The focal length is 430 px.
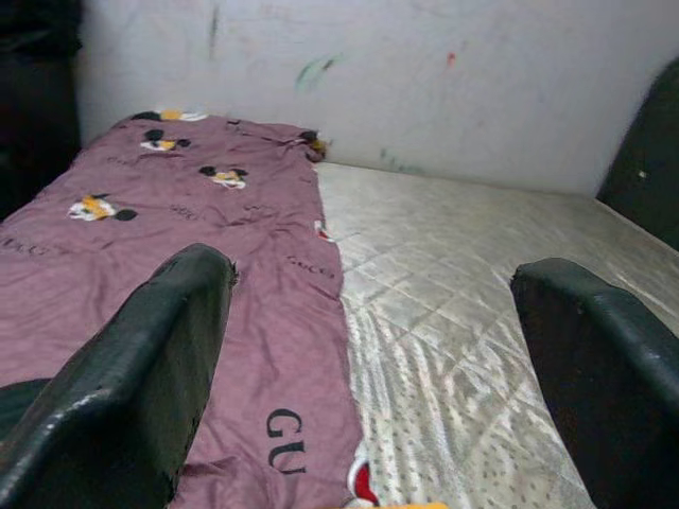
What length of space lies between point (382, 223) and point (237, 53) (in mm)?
672

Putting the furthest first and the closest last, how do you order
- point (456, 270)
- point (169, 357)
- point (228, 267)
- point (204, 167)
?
1. point (204, 167)
2. point (456, 270)
3. point (228, 267)
4. point (169, 357)

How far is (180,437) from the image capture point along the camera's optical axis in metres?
0.074

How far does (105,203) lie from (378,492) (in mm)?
763

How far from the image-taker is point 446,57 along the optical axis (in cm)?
133.3

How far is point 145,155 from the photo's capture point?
110.1cm

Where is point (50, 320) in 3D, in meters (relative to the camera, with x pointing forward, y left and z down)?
(0.593, 0.392, 0.095)

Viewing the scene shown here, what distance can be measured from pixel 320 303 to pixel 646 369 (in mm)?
674

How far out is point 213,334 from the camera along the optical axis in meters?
0.087

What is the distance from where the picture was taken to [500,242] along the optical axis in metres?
1.124

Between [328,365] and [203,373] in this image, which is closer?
[203,373]

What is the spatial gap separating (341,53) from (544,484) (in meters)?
1.192

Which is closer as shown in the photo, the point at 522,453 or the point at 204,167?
the point at 522,453

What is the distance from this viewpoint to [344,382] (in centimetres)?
56.2

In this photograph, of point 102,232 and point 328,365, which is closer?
point 328,365

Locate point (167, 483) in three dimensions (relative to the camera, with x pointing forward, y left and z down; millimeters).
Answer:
(70, 28, 37)

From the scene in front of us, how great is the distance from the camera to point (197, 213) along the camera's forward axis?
35.97 inches

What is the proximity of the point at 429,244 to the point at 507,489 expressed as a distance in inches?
23.84

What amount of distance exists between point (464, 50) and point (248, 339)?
1150 millimetres

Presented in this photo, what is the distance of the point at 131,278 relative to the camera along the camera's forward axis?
702 mm

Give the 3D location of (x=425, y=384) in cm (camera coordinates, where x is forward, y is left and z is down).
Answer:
(63.1, -12.7, 19.4)

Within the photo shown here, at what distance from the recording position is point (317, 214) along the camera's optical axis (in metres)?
1.021

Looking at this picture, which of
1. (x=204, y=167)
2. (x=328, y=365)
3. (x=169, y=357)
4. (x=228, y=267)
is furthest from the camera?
(x=204, y=167)
